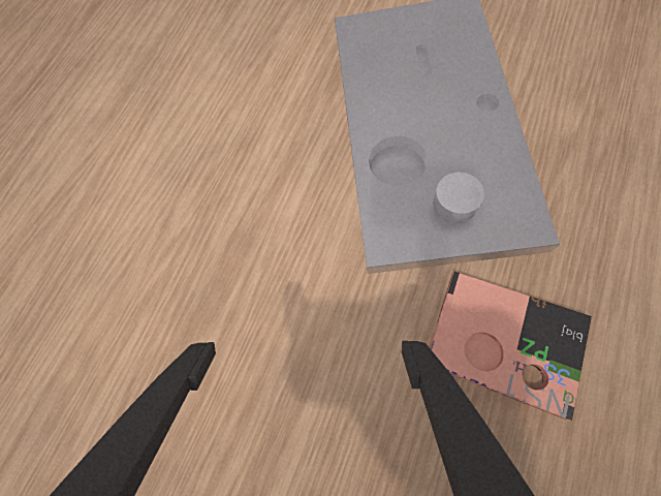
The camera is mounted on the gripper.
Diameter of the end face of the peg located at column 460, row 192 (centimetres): 3
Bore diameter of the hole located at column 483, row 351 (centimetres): 2
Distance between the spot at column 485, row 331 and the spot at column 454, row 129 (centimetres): 13
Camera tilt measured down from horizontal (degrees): 69
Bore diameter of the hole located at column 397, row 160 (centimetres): 4
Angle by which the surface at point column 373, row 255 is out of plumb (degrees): 90
